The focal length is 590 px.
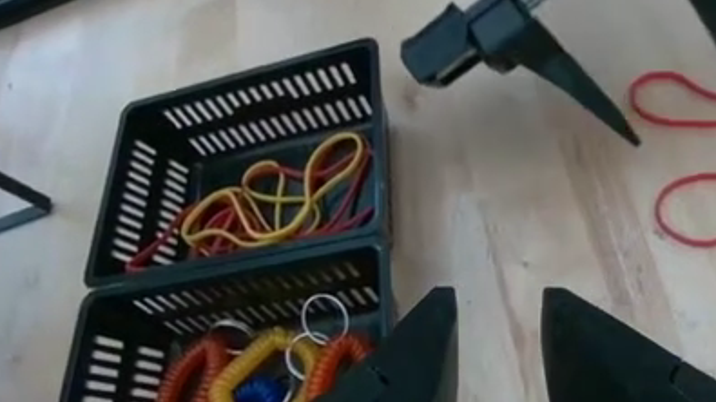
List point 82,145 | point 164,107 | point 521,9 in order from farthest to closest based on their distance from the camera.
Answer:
point 82,145, point 164,107, point 521,9

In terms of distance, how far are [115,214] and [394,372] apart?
28.6 cm

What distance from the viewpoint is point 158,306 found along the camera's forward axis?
300mm

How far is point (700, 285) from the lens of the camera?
0.779ft

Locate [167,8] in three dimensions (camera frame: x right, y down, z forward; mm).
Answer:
(-147, -152, 487)

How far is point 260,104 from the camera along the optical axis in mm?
341

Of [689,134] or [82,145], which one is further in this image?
[82,145]

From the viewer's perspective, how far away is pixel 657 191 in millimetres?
264

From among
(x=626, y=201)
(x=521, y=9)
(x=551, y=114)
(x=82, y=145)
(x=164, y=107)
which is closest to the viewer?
(x=521, y=9)

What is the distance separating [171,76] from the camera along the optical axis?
44.4 cm

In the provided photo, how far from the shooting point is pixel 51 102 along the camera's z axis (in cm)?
48.5

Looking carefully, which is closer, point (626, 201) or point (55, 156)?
point (626, 201)

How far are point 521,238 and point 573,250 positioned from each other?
26 millimetres

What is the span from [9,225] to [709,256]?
17.18 inches

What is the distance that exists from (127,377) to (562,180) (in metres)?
0.24

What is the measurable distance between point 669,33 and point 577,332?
28.0cm

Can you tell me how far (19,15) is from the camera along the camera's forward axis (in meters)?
0.56

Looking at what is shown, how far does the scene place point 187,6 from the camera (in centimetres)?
47.7

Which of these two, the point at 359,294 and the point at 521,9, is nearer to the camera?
the point at 521,9

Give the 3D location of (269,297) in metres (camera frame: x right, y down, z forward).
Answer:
(-0.041, 0.046, 0.288)

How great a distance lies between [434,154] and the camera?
0.32 metres

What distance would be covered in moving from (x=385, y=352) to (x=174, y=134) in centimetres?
31.2

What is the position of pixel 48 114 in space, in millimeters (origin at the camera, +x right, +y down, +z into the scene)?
(-232, -65, 480)
